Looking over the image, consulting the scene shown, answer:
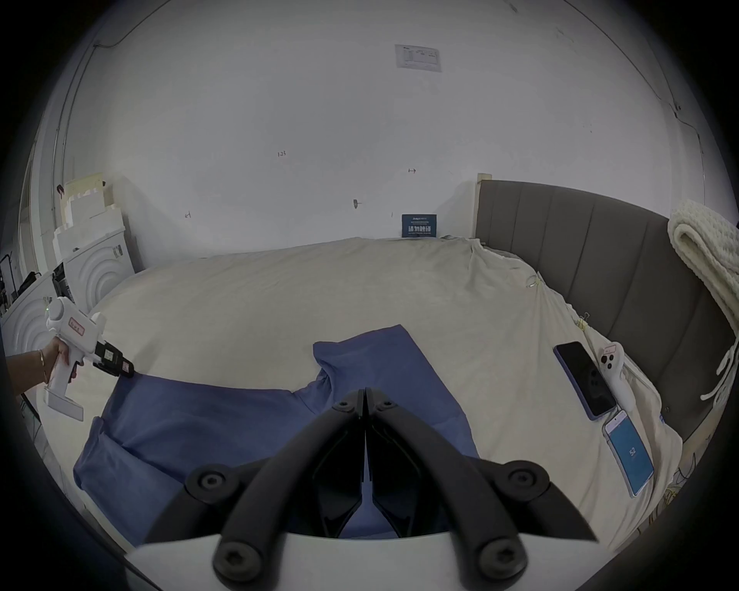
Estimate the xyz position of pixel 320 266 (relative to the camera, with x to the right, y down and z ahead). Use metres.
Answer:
(-0.165, -0.097, 0.711)

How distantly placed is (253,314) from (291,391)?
0.253 metres

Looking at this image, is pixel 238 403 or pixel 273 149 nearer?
pixel 238 403

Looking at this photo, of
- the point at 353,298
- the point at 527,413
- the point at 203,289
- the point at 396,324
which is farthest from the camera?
the point at 203,289

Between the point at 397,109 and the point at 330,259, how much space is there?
0.771m

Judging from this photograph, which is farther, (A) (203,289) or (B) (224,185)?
(B) (224,185)

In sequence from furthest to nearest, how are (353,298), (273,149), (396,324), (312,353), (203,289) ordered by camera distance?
(273,149) > (203,289) > (353,298) > (396,324) > (312,353)

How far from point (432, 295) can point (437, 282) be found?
0.069m

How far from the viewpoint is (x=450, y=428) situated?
0.737 feet

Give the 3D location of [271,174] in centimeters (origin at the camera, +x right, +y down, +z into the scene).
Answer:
(-47.4, -58.2, 87.9)

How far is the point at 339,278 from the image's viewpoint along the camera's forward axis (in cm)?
61.2

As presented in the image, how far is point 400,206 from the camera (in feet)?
3.246

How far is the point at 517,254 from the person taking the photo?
0.625 m

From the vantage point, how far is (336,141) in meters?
0.830

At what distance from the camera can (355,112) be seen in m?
0.764

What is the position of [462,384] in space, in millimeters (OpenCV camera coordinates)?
(134, 129, 285)

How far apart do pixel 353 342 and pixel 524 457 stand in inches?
12.43

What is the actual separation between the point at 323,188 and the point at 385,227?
0.354 metres

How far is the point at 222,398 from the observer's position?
0.263 meters

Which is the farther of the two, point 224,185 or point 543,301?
point 224,185

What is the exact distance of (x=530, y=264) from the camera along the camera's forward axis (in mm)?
558

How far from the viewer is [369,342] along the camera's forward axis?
0.369 m

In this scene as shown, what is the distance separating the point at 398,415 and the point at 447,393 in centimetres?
22.8
